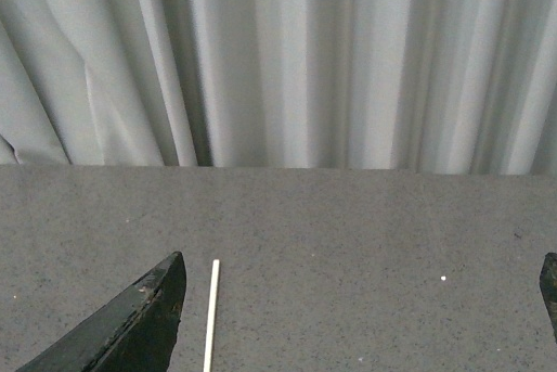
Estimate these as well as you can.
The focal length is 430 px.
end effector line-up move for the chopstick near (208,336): left by 11 centimeters, down by 27 centimeters
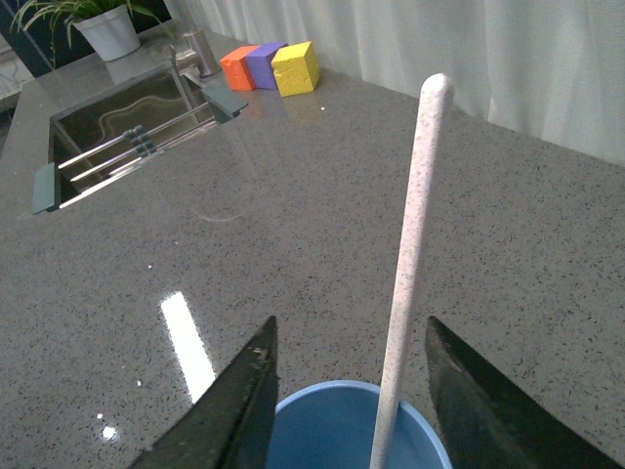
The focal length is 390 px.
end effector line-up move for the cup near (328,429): left by 0 centimeters, down by 9 centimeters
